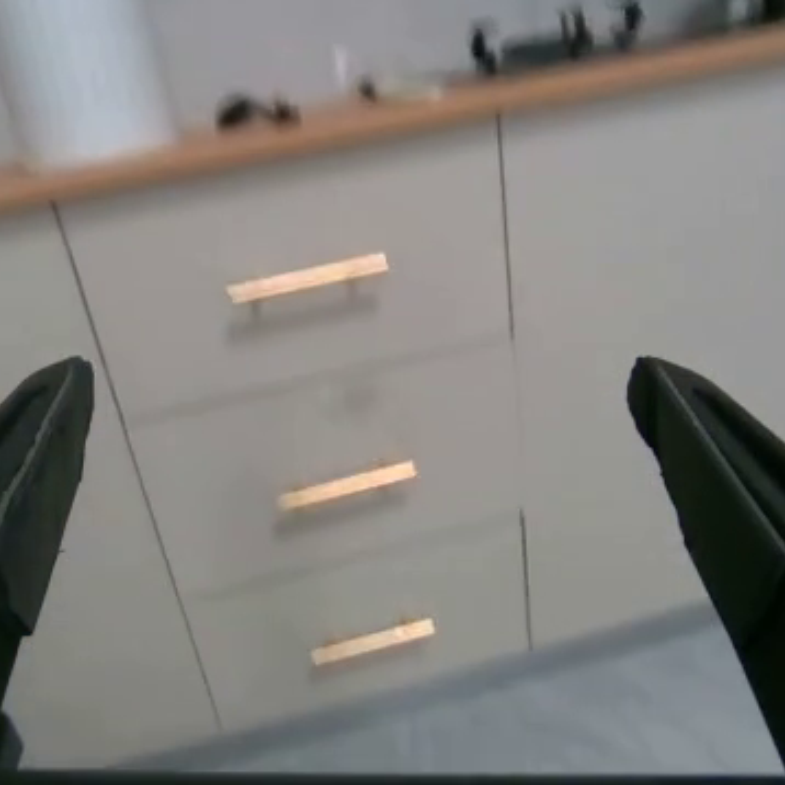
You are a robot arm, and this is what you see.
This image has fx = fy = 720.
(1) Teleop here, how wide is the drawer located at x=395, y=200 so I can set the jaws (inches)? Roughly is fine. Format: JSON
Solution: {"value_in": 8}
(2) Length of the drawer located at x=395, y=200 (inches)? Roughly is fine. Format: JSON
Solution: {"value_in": 17}
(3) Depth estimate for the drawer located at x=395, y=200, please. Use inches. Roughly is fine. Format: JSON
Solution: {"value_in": 28}
